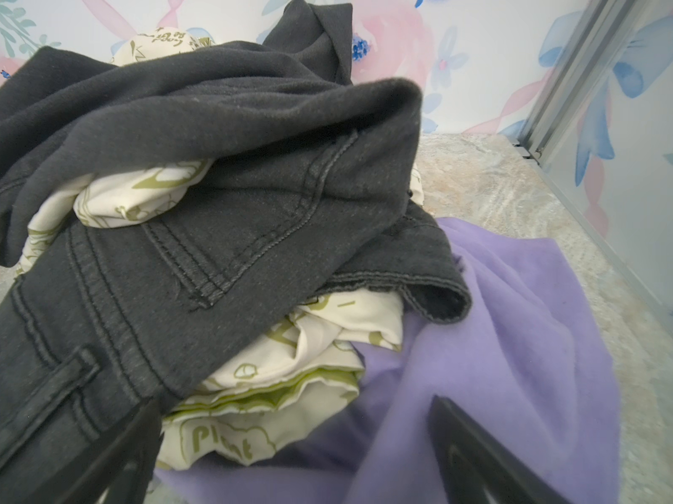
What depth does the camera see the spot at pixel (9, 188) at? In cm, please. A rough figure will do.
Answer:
Close to 13 cm.
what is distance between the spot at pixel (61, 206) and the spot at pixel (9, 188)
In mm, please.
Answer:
That's roughly 42 mm.
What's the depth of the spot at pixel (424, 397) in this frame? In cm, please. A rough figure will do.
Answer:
About 10 cm.
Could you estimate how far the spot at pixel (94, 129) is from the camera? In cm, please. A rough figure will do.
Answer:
It's roughly 10 cm from the lens.
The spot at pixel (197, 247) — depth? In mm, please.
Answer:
It's 117 mm away.
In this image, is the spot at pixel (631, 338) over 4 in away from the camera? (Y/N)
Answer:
Y.
